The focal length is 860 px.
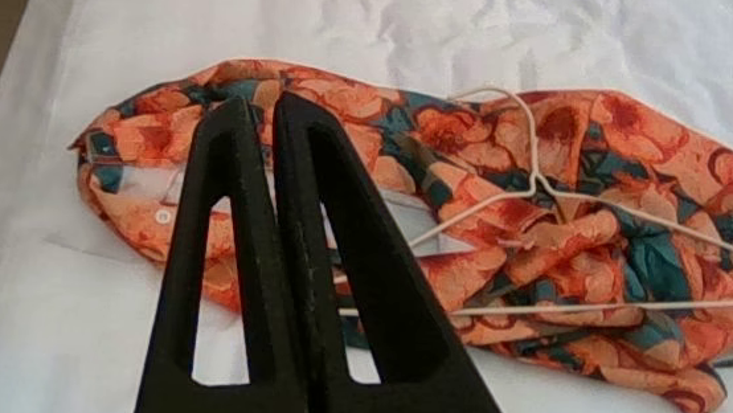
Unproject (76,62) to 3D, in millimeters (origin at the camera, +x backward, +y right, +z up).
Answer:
(-736, -262, 130)

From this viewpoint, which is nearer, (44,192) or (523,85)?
(44,192)

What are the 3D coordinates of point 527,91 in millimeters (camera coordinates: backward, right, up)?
(-811, 138, 104)

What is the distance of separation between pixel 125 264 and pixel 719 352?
430mm

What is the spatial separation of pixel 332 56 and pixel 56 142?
0.28 meters

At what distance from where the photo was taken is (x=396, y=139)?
728mm

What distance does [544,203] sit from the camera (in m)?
0.71

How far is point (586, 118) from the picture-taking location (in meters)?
0.76

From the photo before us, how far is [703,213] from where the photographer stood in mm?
756

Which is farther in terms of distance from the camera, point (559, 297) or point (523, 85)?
point (523, 85)

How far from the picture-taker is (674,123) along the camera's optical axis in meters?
0.79

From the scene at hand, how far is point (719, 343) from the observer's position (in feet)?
2.17

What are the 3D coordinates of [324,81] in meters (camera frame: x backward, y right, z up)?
(-0.736, -0.039, 0.107)

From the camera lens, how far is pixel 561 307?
0.65 m

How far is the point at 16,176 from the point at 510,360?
401 millimetres

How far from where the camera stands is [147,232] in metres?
0.58

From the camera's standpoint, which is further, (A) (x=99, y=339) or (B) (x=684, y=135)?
(B) (x=684, y=135)

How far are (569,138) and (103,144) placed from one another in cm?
38.1

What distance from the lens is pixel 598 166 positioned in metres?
0.74

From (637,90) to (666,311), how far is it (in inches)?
10.81

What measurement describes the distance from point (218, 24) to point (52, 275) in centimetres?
32.0
